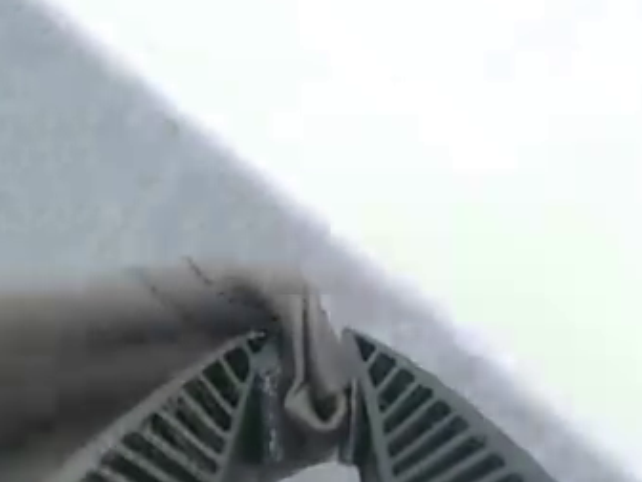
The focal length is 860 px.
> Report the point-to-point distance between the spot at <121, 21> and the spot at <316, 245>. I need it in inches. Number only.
6.9
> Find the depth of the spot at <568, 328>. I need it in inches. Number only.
20.8
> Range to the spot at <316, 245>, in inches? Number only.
21.0
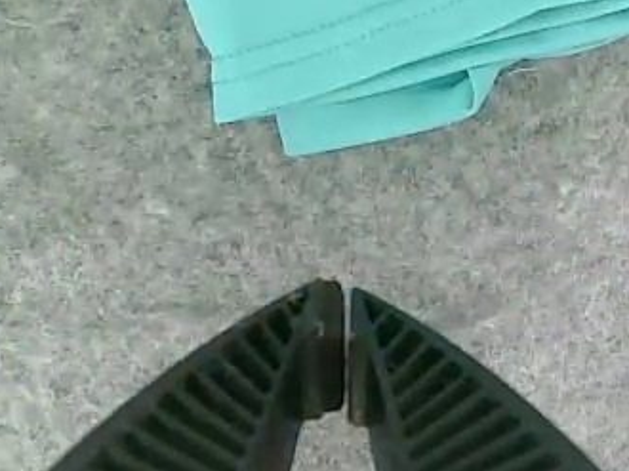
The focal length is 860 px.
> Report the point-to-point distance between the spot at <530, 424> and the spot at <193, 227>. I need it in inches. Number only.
6.9
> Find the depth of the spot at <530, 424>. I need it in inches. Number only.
4.0
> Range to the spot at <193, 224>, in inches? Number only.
10.4
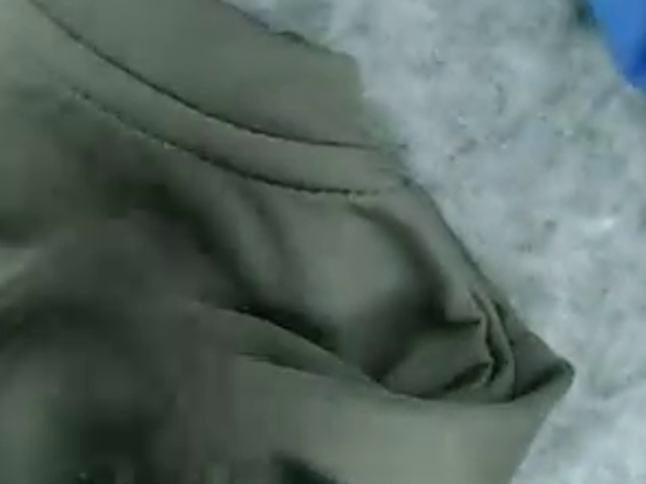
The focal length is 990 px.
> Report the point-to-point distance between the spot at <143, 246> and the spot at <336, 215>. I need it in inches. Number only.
1.3
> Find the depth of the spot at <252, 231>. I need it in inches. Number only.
6.8
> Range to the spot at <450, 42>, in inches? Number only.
7.8
